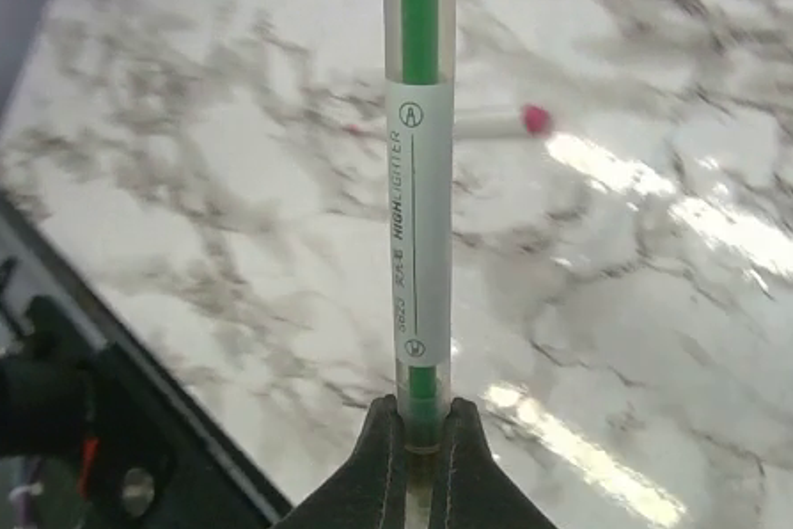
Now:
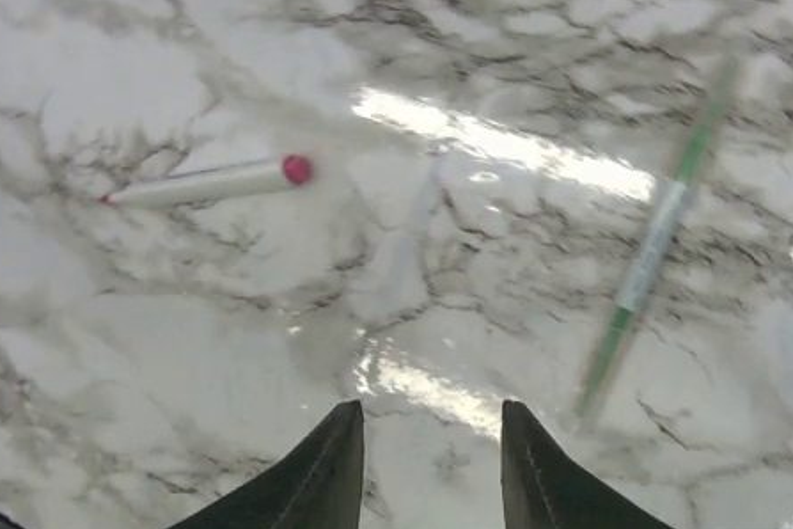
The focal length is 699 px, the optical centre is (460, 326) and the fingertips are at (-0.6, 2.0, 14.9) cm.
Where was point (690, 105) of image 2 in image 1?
out of view
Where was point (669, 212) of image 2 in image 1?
out of view
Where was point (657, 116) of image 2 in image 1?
out of view
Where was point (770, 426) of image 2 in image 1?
out of view
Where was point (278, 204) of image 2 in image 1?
[508, 150]
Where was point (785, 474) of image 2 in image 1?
out of view
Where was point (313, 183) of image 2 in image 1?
[546, 134]
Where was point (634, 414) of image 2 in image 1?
out of view
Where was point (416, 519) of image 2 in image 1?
[575, 473]
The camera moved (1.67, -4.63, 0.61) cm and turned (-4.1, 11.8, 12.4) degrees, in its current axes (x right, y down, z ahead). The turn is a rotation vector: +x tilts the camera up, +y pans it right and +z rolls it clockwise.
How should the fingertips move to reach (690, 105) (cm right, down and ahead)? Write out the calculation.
In image 1: out of view, so can't triangulate
Depth by eye ≈ 24.9 cm
Right of the camera = (x - centre x) × depth / focal length = (690 - 460) × 24.9 / 699 = 8.2 cm
Down from the camera = (y - centre y) × depth / focal length = (105 - 326) × 24.9 / 699 = -7.9 cm
Offset = (right, down, depth) - fingertips = (8.2, -7.9, 24.9) - (-0.6, 2.0, 14.9) = (8.8, -9.9, 10.0) cm
Between the fingers? no
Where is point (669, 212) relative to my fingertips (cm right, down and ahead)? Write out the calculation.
In image 1: out of view, so can't triangulate
Depth by eye ≈ 25.4 cm
Right of the camera = (x - centre x) × depth / focal length = (669 - 460) × 25.4 / 699 = 7.6 cm
Down from the camera = (y - centre y) × depth / focal length = (212 - 326) × 25.4 / 699 = -4.1 cm
Offset = (right, down, depth) - fingertips = (7.6, -4.1, 25.4) - (-0.6, 2.0, 14.9) = (8.2, -6.1, 10.5) cm
Between the fingers? no
